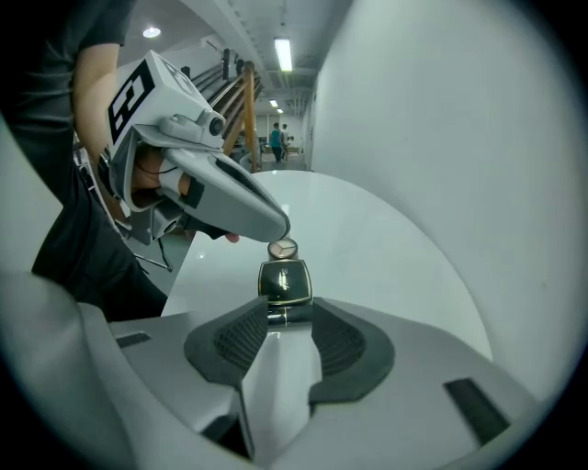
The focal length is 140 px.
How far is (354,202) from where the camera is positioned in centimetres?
40.6

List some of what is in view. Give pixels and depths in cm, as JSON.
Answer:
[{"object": "dark glossy makeup case", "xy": [285, 281], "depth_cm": 17.4}]

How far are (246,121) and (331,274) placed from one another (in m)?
3.16

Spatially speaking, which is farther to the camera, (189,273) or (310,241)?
(310,241)

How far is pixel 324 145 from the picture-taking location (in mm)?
1586

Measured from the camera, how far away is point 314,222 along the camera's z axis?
0.32 meters

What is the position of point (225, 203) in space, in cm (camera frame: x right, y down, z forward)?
(-4.5, -2.0, 8.9)

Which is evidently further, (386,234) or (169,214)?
(386,234)

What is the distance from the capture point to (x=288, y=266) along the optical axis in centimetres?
19.3

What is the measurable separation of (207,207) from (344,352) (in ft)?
0.43

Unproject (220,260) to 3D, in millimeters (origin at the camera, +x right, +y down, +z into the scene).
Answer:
(-123, 49, 224)

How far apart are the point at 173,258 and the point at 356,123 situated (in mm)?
1939

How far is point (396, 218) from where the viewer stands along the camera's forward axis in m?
0.34

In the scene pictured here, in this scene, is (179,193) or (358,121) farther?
(358,121)

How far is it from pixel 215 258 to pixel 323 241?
20.4 centimetres

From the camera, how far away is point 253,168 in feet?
8.72

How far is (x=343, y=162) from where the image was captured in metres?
0.96

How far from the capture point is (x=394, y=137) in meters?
0.39
